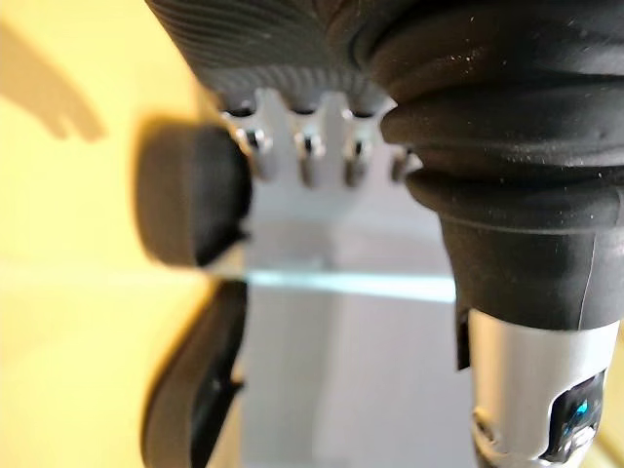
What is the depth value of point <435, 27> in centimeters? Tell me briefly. About 4.8 centimetres from the camera.
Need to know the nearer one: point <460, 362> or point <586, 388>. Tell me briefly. Point <586, 388>, by the look of it.
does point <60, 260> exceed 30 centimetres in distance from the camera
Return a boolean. false
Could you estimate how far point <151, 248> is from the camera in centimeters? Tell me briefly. Depth: 25.5 centimetres.
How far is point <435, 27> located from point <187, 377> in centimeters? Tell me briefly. It's about 34.4 centimetres.
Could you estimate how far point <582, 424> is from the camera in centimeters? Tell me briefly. 6.1 centimetres or so.
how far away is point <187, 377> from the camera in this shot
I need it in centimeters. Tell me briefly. Somewhere near 30.2 centimetres.
